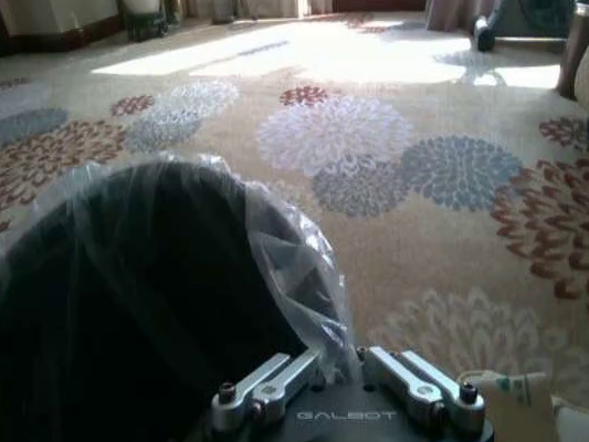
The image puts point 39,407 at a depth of 0.20 m.
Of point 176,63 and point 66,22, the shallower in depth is point 176,63.
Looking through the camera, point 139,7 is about 2.59 m away.
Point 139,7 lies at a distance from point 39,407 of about 2.83 m.
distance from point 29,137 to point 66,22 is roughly 1.40 m
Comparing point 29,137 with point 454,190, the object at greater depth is point 29,137.
